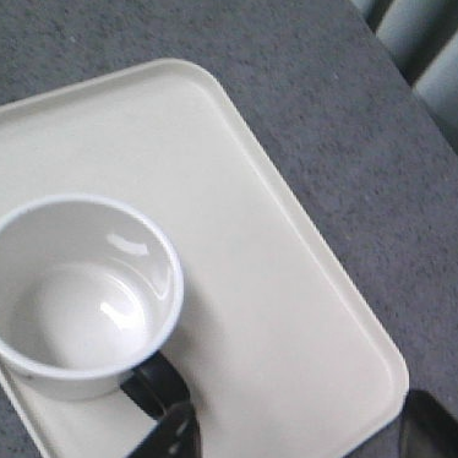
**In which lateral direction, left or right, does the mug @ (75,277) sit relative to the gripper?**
Left

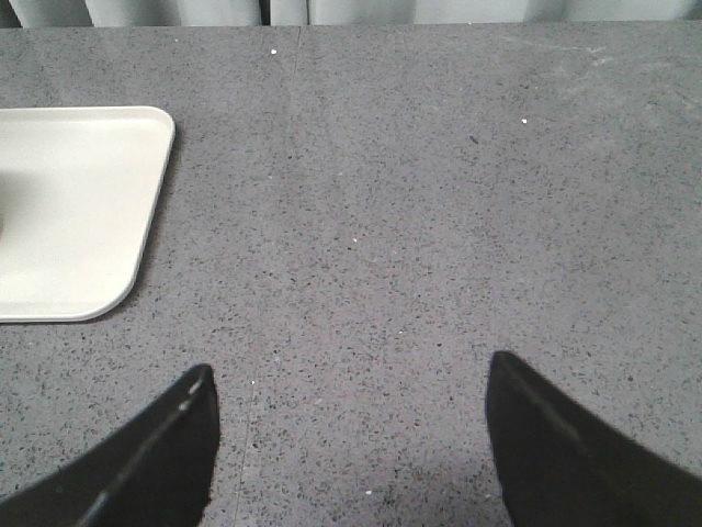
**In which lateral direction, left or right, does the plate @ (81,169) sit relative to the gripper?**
Left

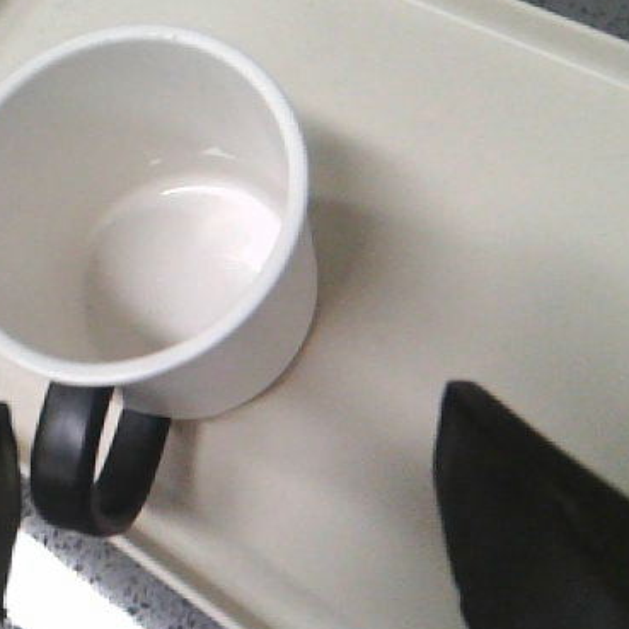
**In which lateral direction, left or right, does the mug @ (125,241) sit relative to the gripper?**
Left

